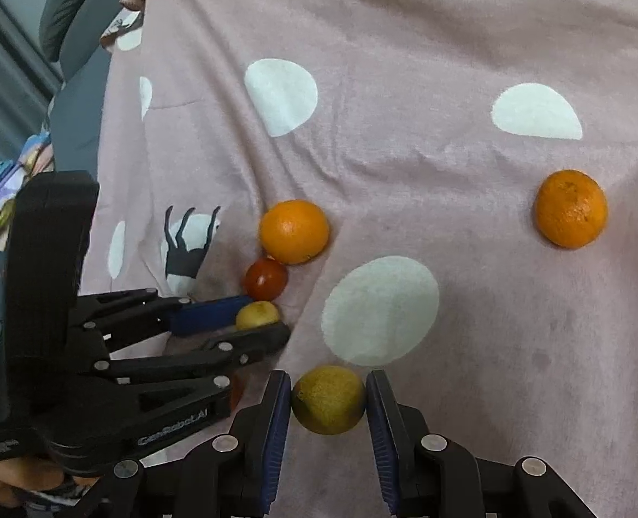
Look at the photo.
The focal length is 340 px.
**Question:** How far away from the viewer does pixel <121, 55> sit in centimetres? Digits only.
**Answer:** 34.5

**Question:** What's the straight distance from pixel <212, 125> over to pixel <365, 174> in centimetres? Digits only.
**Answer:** 13.7

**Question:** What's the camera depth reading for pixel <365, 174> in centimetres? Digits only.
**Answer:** 22.3

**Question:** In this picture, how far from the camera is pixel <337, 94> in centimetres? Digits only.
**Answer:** 23.1

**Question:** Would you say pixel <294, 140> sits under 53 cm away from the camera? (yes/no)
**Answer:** yes

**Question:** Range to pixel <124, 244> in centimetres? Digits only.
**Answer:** 33.3

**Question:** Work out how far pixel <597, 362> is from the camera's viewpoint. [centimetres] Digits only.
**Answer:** 10.1

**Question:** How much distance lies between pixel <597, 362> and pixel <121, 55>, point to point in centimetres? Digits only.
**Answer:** 56.6

